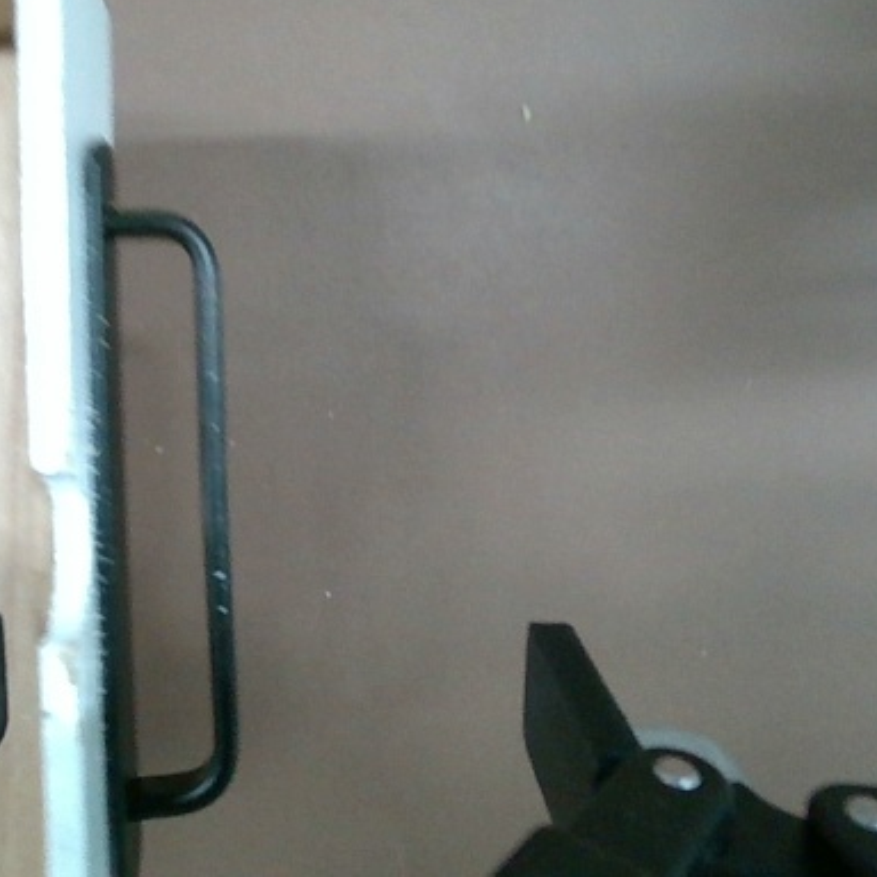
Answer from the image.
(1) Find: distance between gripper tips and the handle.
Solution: Roughly 8.1 centimetres
